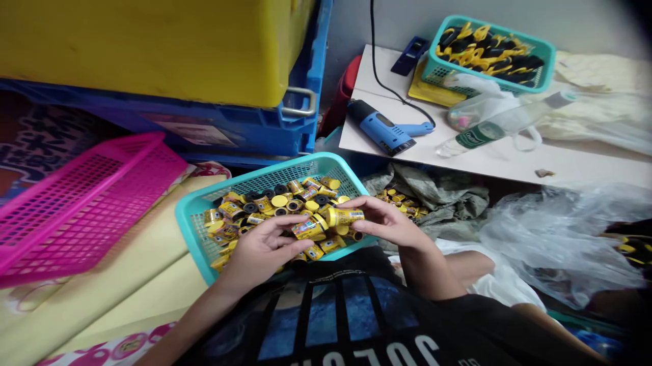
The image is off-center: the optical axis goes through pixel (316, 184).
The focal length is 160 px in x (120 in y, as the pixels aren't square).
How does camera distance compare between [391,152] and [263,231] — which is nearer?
[263,231]

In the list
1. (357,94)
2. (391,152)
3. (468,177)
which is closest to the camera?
(391,152)

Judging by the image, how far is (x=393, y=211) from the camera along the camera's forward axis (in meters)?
0.21

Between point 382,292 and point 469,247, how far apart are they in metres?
0.62

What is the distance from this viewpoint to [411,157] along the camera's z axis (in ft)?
1.52

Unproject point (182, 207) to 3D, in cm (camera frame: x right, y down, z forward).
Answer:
(-25.6, 5.8, 30.5)

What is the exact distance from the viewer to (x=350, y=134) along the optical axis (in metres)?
0.46

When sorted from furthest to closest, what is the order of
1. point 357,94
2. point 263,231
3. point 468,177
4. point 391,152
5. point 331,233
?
1. point 468,177
2. point 357,94
3. point 391,152
4. point 331,233
5. point 263,231

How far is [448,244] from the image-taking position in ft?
1.88

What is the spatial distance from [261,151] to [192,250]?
0.30 m

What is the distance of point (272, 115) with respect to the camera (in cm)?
21.6

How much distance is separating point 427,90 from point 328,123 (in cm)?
38.9

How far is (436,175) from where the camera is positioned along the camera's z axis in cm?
74.8

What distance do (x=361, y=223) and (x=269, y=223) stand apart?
0.11 meters

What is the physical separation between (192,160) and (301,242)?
391 mm

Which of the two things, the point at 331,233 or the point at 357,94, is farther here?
the point at 357,94

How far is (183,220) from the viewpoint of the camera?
0.989 ft

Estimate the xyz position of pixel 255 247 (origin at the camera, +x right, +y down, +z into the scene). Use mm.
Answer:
(-70, 95, 183)

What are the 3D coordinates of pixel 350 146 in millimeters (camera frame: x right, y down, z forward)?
(95, -142, 449)

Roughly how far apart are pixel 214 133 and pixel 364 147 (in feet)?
1.18

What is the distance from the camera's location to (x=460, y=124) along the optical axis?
0.49 meters

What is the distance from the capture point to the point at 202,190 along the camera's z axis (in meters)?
0.32

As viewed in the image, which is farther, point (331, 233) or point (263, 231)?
point (331, 233)
